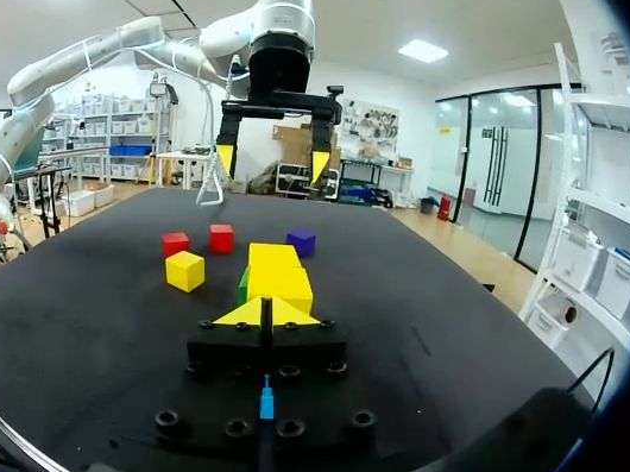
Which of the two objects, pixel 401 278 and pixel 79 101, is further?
pixel 79 101

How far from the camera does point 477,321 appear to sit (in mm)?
245

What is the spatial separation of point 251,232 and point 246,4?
317.9 cm

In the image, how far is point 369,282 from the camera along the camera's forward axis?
0.32m

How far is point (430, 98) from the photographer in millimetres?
4158

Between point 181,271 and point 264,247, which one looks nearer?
point 264,247

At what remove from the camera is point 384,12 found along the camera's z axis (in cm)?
206.5

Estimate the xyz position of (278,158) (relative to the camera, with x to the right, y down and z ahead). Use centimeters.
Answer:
(-60.2, -131.4, 410.6)

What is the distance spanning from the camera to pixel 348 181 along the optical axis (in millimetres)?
4260

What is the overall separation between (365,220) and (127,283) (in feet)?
1.65

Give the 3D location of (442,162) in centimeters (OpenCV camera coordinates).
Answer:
(256.4, -134.5, 434.3)

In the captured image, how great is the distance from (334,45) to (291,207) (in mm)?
3973

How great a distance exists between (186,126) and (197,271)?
14.640 ft

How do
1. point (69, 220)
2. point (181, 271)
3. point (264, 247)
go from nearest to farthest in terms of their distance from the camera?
1. point (264, 247)
2. point (181, 271)
3. point (69, 220)

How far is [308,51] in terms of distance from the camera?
22.0 cm

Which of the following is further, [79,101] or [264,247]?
[79,101]

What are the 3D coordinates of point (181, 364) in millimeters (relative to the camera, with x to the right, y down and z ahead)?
(-92, 97, 147)

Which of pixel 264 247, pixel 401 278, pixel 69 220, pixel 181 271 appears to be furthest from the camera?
pixel 69 220

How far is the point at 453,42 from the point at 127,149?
5512 millimetres

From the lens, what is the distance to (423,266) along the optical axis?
379 millimetres

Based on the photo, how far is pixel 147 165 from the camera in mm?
3497

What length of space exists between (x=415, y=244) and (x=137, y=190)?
394.9cm

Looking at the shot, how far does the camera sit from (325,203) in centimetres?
68.7
